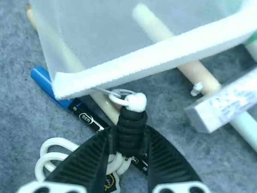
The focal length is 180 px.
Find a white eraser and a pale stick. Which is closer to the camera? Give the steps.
White eraser: at (227, 105), depth ≈ 9.6 cm
Pale stick: at (152, 26), depth ≈ 12.3 cm
Comparison: 9.6 < 12.3
Closer: white eraser
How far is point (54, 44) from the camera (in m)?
0.139
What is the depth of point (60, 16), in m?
0.137
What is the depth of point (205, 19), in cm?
11.6
